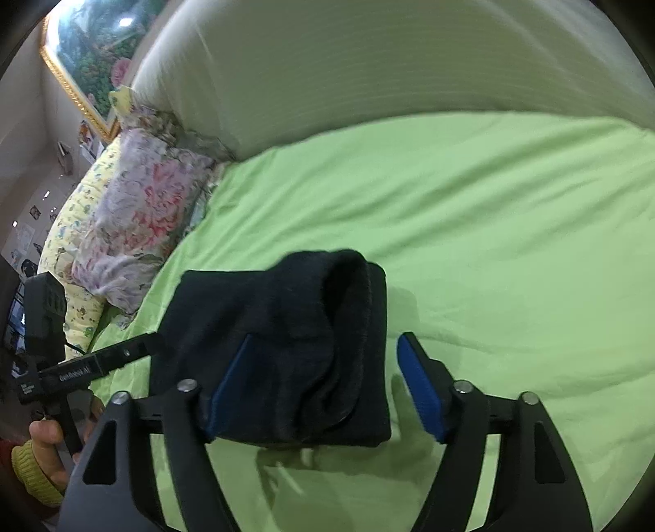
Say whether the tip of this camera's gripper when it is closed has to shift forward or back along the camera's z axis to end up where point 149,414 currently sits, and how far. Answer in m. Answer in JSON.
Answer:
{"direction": "back", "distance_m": 0.067}

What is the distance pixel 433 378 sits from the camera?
80mm

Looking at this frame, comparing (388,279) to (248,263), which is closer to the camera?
(388,279)

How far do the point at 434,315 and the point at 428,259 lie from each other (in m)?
0.047

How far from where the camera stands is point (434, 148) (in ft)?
0.726

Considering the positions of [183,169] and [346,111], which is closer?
[346,111]

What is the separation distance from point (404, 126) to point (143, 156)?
48.6 cm

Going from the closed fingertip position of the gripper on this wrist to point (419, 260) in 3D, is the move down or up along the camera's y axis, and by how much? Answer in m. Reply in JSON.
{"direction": "up", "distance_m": 0.045}

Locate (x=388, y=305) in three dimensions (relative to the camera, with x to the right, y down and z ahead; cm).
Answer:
(5.0, 2.7, 19.2)

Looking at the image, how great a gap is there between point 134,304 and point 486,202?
0.559 meters

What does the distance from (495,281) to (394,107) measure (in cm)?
24.5

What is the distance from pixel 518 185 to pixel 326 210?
19.8 cm

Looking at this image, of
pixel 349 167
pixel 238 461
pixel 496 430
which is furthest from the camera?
pixel 349 167

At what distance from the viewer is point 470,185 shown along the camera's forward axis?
19.1 centimetres

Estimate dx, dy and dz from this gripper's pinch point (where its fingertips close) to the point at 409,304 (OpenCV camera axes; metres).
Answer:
(0.063, -0.011, 0.055)

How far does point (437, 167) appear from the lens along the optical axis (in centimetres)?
21.2

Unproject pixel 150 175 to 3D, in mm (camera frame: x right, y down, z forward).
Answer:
(-346, -189, 389)

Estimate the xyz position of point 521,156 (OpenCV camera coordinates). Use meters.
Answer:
(0.187, -0.109, 0.167)

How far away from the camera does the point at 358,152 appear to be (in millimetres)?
274

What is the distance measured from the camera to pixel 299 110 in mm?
317

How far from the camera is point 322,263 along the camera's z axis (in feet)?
0.461

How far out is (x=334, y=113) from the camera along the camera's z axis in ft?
0.998

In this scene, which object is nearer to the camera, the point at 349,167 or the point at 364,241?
the point at 364,241

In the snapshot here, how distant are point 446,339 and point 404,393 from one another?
4.8 centimetres

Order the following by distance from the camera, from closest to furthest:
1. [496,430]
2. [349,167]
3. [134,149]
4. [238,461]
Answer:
1. [496,430]
2. [238,461]
3. [349,167]
4. [134,149]

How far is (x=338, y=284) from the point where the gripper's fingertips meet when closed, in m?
0.036

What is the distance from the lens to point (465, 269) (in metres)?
0.171
